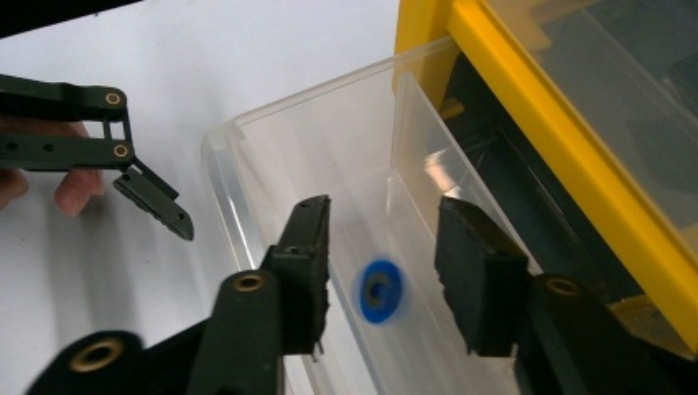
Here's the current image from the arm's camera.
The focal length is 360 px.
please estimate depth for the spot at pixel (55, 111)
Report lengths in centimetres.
14.7 centimetres

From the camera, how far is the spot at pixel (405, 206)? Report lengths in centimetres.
21.6 centimetres

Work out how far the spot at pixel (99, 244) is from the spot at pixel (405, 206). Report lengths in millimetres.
186 millimetres

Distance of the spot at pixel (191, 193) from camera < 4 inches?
no

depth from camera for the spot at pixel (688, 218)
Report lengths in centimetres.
8.3 centimetres

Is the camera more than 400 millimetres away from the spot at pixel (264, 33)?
no

